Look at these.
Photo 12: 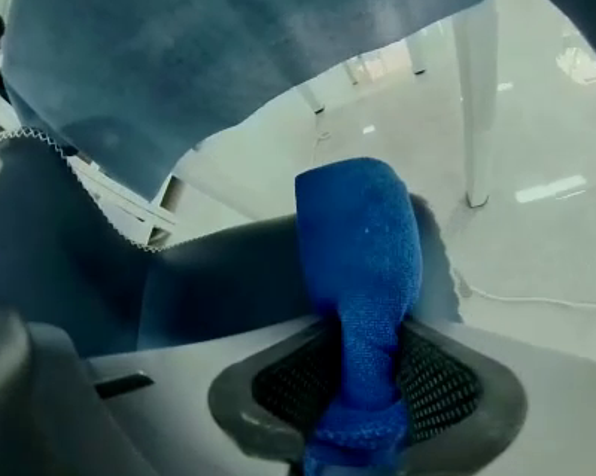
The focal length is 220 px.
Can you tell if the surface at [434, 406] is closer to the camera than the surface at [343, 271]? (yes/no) yes
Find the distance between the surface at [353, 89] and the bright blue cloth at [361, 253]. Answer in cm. 111.2
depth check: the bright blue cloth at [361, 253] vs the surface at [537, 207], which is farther surface at [537, 207]
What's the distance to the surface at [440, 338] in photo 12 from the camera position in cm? 6.9
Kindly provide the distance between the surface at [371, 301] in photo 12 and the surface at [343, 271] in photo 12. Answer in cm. 1.9
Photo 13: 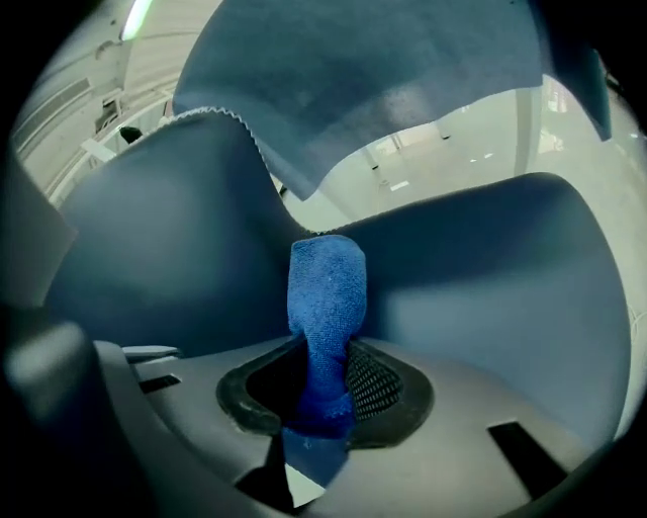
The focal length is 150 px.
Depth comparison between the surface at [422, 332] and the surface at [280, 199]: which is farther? surface at [280, 199]
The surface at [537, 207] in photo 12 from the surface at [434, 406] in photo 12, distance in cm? 59.6
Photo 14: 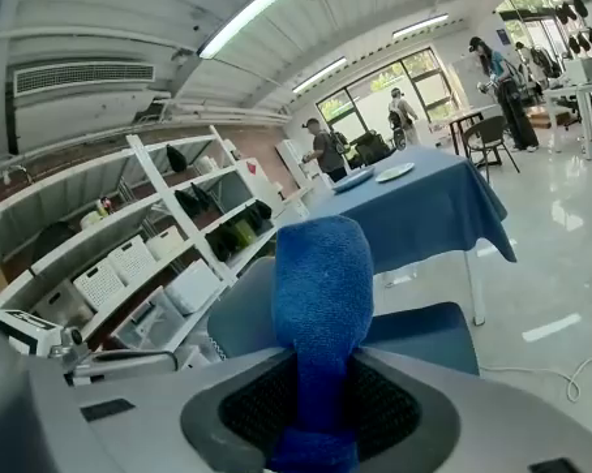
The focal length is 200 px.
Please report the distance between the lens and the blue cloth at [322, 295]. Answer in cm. 10.0
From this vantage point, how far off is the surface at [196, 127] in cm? 278.9
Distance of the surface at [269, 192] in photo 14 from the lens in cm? 271.9
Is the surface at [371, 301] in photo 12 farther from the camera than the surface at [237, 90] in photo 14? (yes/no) no
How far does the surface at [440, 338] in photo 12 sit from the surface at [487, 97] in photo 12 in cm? 30.4
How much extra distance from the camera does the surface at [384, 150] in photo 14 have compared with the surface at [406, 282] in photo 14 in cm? 246.2
